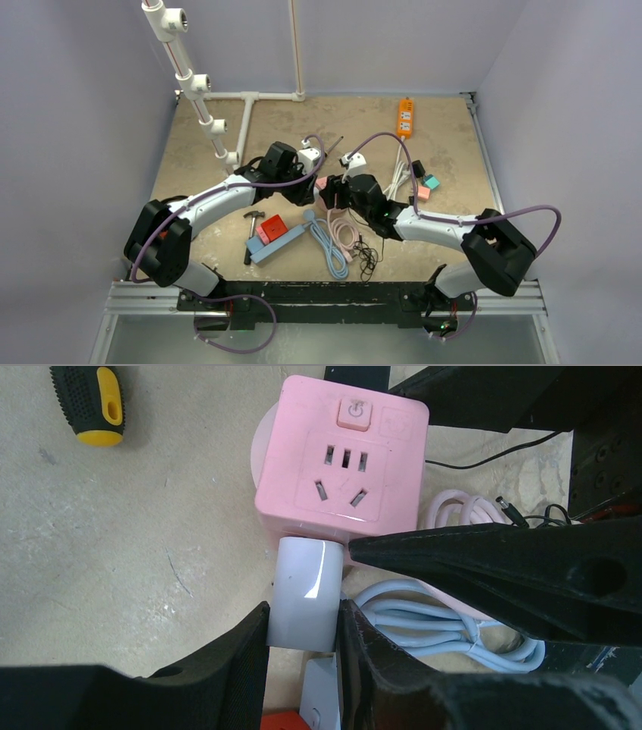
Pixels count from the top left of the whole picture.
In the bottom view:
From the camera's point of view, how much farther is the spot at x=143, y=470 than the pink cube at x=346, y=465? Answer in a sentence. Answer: My estimate is 78 mm.
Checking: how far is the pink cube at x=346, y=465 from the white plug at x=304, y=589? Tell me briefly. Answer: About 49 mm, straight-line.
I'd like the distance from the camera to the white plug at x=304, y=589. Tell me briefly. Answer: Roughly 121 mm.
